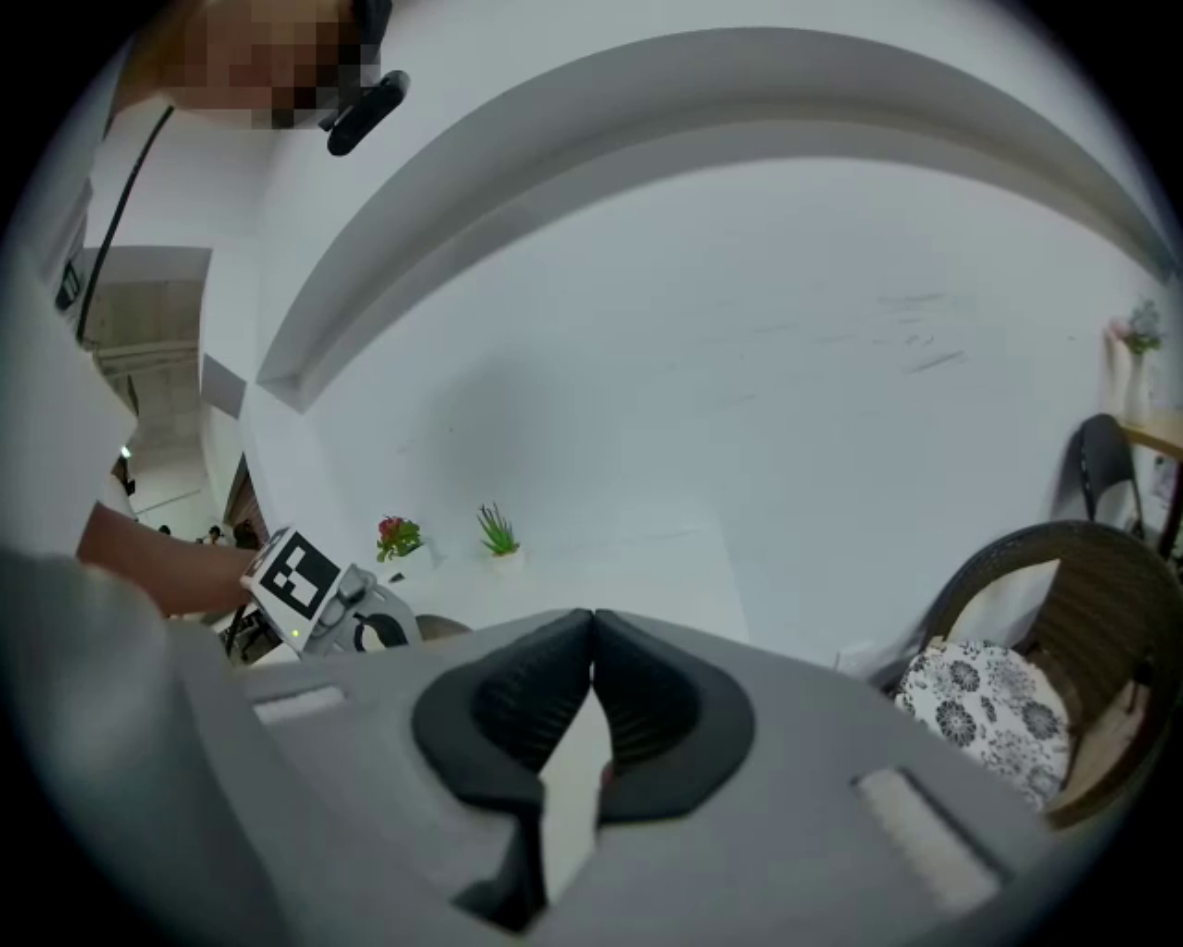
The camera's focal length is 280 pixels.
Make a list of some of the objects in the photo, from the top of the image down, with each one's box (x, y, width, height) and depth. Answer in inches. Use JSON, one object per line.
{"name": "green potted plant", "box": [479, 505, 46, 68], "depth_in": 18.6}
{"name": "green potted plant", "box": [377, 516, 56, 63], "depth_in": 21.0}
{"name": "white flower vase", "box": [390, 546, 44, 35], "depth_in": 22.2}
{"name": "white flower vase", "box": [488, 549, 39, 28], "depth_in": 18.3}

